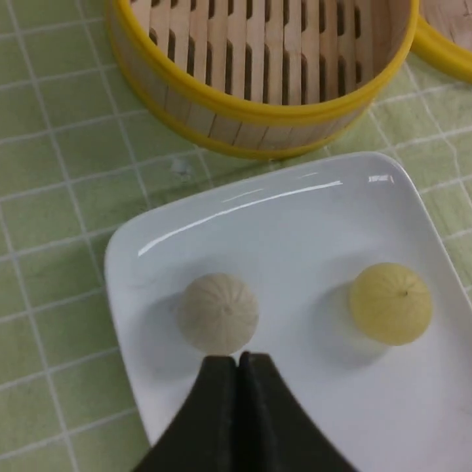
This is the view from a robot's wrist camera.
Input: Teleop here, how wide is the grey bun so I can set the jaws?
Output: approximately 0.052 m
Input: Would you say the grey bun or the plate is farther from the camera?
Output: the plate
